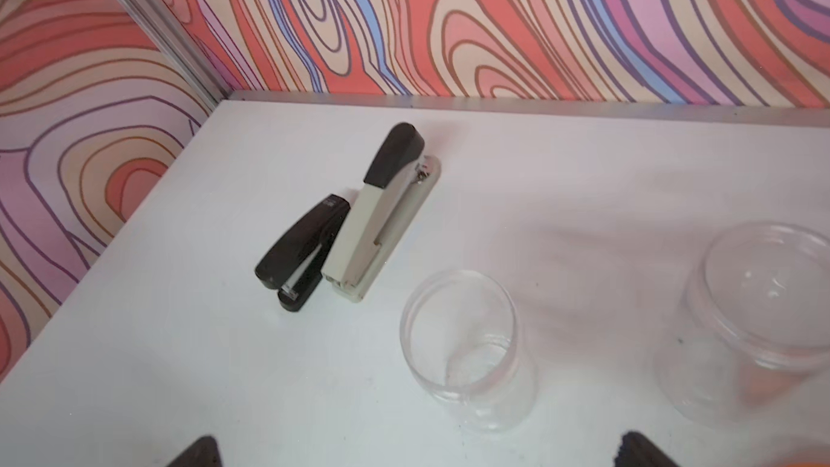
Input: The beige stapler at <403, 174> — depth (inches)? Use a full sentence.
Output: Along the camera's viewing axis, the beige stapler at <403, 174> is 14.3 inches out.
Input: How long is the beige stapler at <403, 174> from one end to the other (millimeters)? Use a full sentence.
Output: Based on the photo, the length of the beige stapler at <403, 174> is estimated at 145 millimeters.
